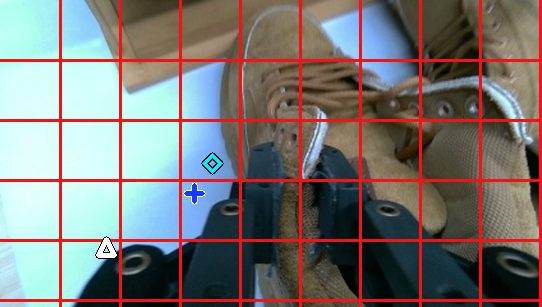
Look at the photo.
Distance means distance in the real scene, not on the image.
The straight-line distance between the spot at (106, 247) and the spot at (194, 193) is 7.4cm.
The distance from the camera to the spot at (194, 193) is 22.6cm.
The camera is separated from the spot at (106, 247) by 20.4cm.
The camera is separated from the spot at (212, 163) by 23.7cm.
